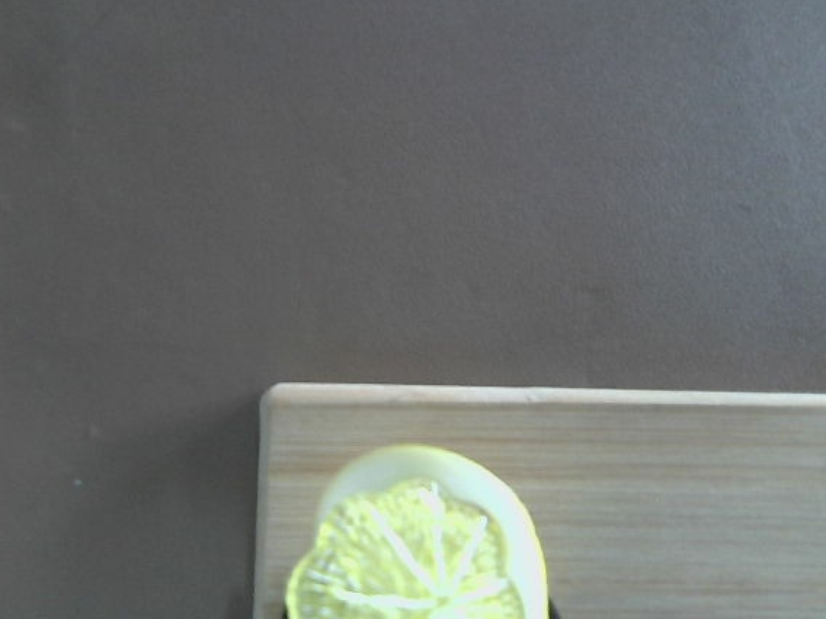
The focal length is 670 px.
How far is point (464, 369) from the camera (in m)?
0.178
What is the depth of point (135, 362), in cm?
18.1
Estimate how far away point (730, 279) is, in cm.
17.8
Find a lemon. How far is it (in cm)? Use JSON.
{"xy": [423, 538], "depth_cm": 13.2}
